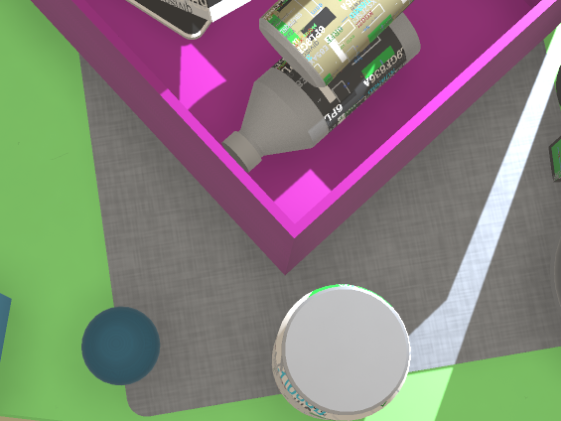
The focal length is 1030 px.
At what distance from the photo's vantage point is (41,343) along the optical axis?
0.778 meters

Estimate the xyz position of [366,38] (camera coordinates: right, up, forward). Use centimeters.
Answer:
(5.9, 11.8, 70.7)

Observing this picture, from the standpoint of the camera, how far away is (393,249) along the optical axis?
0.798 metres

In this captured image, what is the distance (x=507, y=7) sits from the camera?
0.836 m

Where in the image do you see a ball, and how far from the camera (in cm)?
[120,346], 72.2 cm

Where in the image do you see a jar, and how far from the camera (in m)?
(341, 353), 0.635 m

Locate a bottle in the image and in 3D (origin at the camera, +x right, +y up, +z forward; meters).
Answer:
(311, 108), at (0.022, 0.074, 0.750)

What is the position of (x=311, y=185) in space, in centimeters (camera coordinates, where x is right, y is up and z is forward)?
(2.4, 2.0, 80.3)

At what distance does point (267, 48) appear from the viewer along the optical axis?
0.824 metres

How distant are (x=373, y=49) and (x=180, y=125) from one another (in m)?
0.175

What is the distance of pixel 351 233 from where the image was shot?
31.48 inches

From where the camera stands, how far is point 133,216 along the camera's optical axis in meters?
0.797

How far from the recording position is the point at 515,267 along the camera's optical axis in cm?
79.8

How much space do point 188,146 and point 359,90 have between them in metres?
0.143

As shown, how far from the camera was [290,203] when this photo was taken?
800 millimetres
